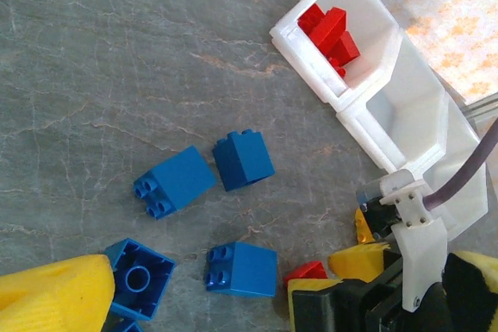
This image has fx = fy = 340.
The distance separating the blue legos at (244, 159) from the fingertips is 18 centimeters.
